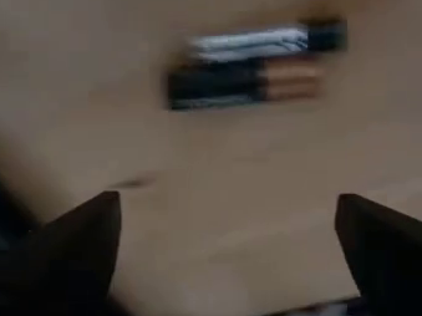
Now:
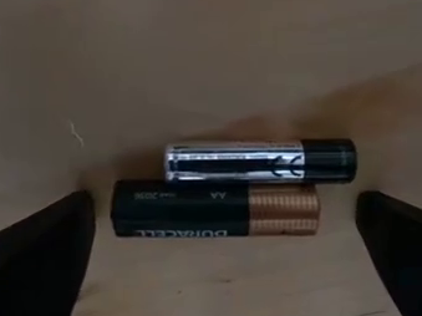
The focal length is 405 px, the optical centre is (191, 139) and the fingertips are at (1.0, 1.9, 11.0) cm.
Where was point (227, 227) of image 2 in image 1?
[248, 93]
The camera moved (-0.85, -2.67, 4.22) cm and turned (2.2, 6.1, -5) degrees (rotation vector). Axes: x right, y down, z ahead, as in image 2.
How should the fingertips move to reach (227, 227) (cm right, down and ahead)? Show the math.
Match in image 1: (248, 93)
Lens distortion: small
Without the rotation = (248, 93) rotated by (-2.2, -6.1, 5) degrees = (208, 112)
Shift in y = 112 - 227 = -115 px
Pixels from centre = 112 - 139 = -27 px
Depth = (focal length * move down - pixels from centre * move ahead) / shift = (405 * (-2.67) - (-27) * 4.22) / (-115) = (-1081.35 - (-113.94)) / (-115) = -967.41 / (-115) = 8.4 cm
Right of the camera = (x - centre x) * depth / focal length = (227 - 191) * 8.4 / 405 = 0.7 cm
Down from the camera = (y - centre y) * depth / focal length = (227 - 139) * 8.4 / 405 = 1.8 cm
Offset = (right, down, depth) - fingertips = (0.7, 1.8, 8.4) - (1.0, 1.9, 11.0) = (-0.3, -0.1, -2.6) cm
Would closing now pinch that exact spot? yes
